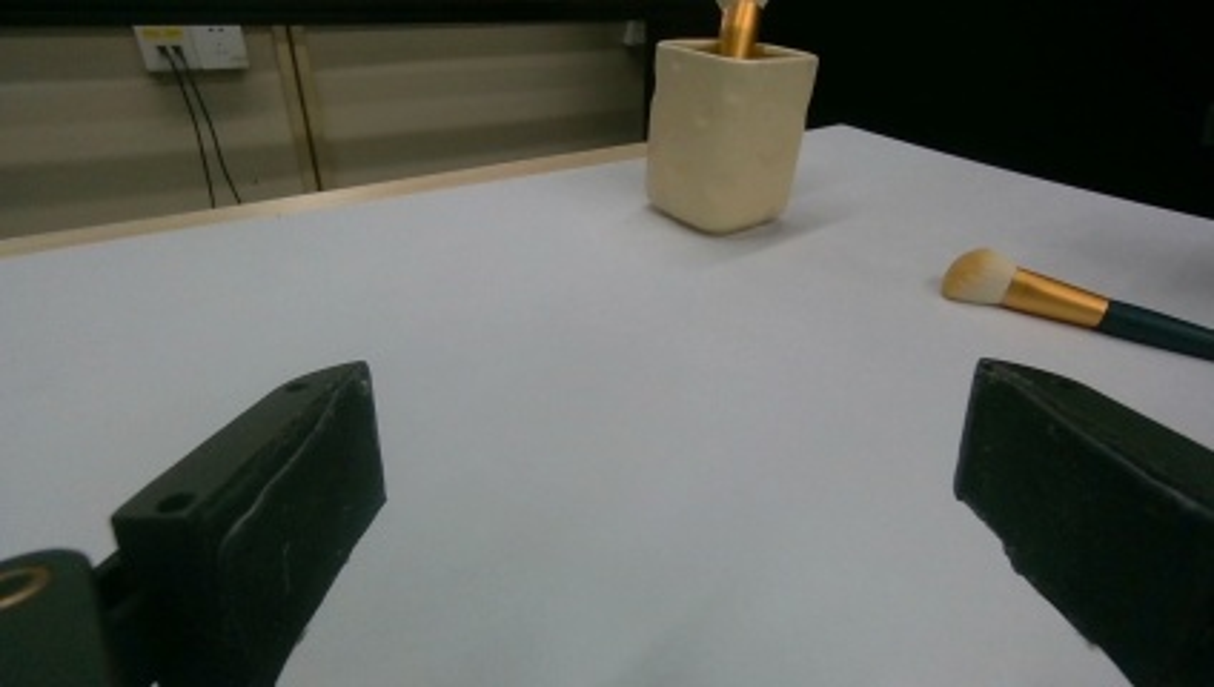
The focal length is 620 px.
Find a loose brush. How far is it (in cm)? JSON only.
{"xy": [1069, 304], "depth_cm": 32.9}
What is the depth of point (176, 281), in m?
0.32
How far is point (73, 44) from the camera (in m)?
1.08
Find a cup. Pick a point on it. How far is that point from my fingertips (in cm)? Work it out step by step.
Where the fingertips would meet: at (660, 385), depth ≈ 11.4 cm
Cup: at (728, 133), depth ≈ 37.0 cm
Ahead = object depth − fingertip depth = 37.0 − 11.4 = 25.6 cm
Right of the fingertips ≈ 6.2 cm
Down from the fingertips ≈ -13.3 cm
Distance = √(ahead² + right² + down²) = √(25.6² + 6.2² + (-13.3)²) = 29.5 cm
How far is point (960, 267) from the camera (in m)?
0.35
